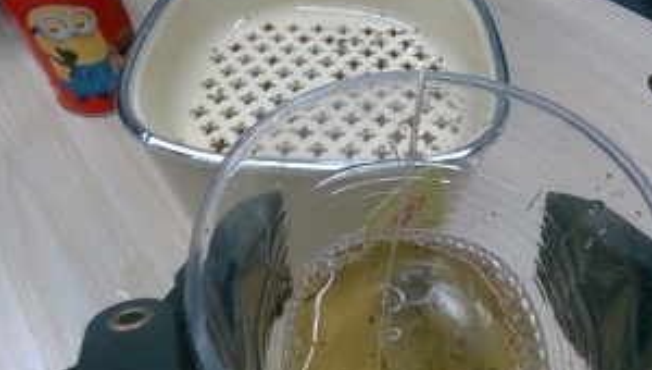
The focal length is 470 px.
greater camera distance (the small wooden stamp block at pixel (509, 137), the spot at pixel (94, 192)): not visible
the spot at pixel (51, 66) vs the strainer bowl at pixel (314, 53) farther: spot at pixel (51, 66)
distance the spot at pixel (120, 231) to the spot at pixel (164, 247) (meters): 0.029
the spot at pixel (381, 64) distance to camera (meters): 0.224
